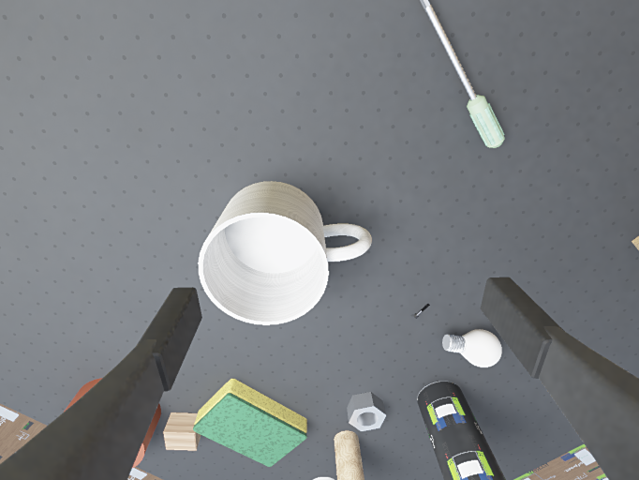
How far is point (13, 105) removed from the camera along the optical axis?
10.22 inches

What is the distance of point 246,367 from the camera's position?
38.1 centimetres

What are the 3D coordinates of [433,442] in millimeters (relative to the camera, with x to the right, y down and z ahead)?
(118, 211, 354)

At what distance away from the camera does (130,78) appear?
0.836ft

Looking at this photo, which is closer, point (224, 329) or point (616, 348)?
point (224, 329)

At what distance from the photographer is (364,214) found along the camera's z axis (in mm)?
308

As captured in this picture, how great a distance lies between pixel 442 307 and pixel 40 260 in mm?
393

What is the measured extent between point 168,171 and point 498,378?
41.9cm

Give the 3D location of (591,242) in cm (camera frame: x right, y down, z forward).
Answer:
(25.9, 0.3, 32.9)

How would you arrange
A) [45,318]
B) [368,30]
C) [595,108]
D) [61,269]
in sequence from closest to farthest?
[368,30]
[595,108]
[61,269]
[45,318]

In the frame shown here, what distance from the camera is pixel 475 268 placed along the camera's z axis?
33.7 cm

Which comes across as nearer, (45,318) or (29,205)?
(29,205)

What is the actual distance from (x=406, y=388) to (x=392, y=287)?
0.478 ft

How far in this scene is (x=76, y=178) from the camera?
11.21 inches

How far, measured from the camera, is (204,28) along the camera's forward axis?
244 mm

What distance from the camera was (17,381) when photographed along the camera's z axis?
1.239 feet

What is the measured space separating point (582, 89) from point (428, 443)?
430 mm
